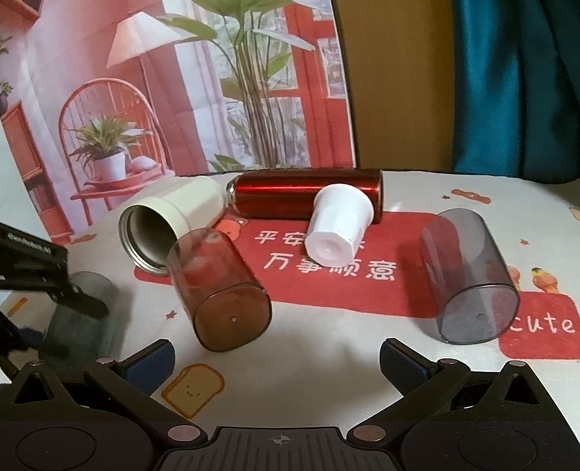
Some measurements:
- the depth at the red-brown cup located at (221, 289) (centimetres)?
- 20.5 centimetres
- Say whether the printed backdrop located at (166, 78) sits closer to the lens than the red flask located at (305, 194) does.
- no
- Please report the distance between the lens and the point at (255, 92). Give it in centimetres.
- 68.1 centimetres
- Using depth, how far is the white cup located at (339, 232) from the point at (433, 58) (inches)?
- 15.3 inches
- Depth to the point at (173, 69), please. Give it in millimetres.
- 666 millimetres
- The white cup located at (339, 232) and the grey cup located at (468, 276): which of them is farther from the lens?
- the white cup
